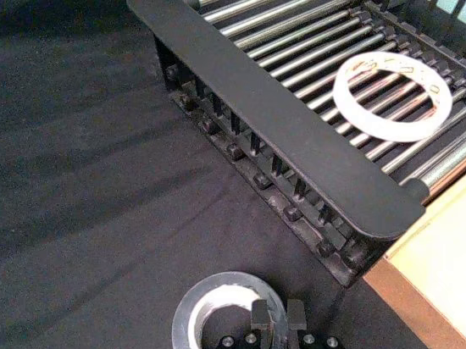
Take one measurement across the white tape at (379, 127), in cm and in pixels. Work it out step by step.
Physical size ≈ 9.1 cm
Edge pixels: (335, 78), (448, 115)
Size in the image = √((448 − 335)² + (115 − 78)²) = 119 px
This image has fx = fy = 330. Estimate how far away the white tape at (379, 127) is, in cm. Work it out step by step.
Depth = focal length × physical size / size in the image = 330 × 9.1 / 119 = 25.2 cm
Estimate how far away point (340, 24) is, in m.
0.345
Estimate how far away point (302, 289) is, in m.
0.206
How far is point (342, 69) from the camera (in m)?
0.273
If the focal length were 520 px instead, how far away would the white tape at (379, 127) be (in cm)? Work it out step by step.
Depth = focal length × physical size / size in the image = 520 × 9.1 / 119 = 39.8 cm
